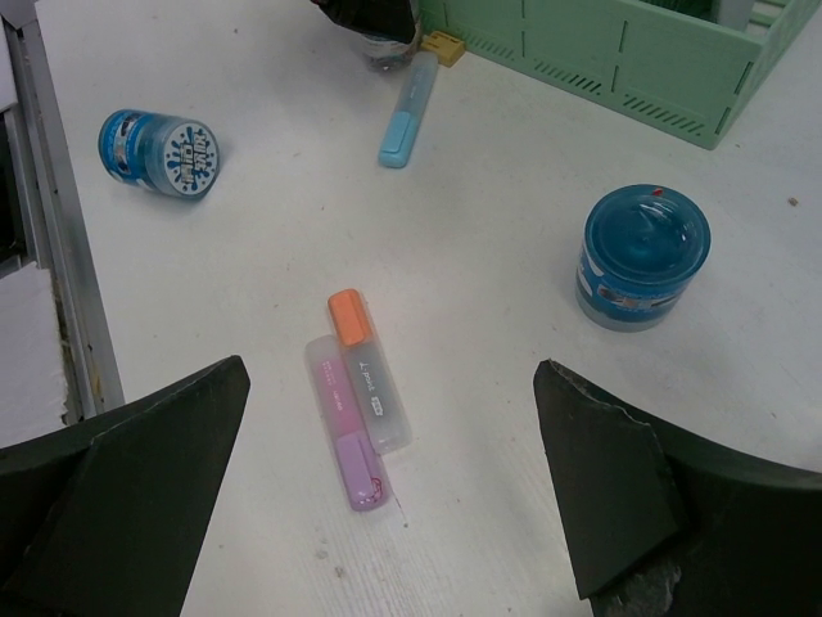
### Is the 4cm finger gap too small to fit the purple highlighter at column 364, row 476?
no

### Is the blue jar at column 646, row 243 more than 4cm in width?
yes

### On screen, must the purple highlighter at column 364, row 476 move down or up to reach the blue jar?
up

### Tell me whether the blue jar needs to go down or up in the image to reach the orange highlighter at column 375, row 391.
down

